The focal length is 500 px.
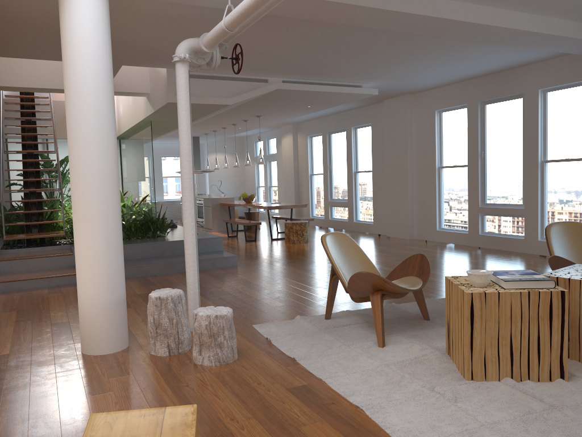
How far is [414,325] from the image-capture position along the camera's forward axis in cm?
396

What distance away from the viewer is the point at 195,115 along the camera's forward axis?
315 inches

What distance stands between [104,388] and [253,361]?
917 millimetres

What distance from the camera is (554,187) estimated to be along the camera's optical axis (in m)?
7.03

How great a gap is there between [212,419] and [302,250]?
6043 millimetres

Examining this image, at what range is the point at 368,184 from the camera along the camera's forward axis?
11.0 metres

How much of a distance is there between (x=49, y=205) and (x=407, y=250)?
6.28m

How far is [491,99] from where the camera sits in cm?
780

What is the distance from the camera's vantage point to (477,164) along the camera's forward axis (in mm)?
8128

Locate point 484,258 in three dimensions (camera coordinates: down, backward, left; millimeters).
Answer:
(561, -7062, -2712)

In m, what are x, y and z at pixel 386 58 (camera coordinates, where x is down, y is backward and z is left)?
(-2.06, -6.52, -1.24)

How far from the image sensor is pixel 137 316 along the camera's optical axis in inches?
179

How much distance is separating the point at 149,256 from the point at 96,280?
12.2ft

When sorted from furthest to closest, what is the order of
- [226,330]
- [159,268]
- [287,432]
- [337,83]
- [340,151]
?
[340,151], [337,83], [159,268], [226,330], [287,432]

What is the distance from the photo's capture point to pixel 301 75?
736 cm

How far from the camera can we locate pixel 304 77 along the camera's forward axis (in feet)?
24.6

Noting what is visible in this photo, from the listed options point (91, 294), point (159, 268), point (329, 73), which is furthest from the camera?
point (329, 73)

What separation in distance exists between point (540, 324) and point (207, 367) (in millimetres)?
1998

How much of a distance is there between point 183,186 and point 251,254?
4456 millimetres

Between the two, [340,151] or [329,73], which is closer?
[329,73]

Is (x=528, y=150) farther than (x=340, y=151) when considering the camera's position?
No

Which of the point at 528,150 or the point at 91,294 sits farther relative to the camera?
the point at 528,150

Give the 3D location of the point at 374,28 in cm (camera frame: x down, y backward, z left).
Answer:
(-195, -519, -86)
